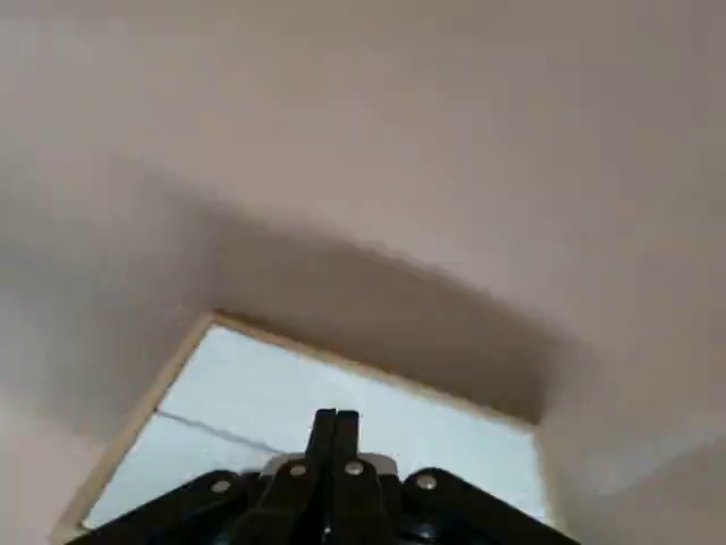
Operator: How much is the distance from point (306, 108) to point (585, 231) in millimeters? Roughly is fine.
Robot: about 213 millimetres
Operator: Determine the distance from point (606, 60) to point (587, 508). [millimeters] Roughly is fine.
Robot: about 459 millimetres
Operator: I wonder if point (585, 231) is further away from the camera than point (589, 64). Reply YES or NO.
Robot: YES
Operator: What depth does the camera see point (606, 60) at in millimeters? Roughly is fine.
Robot: about 253 millimetres
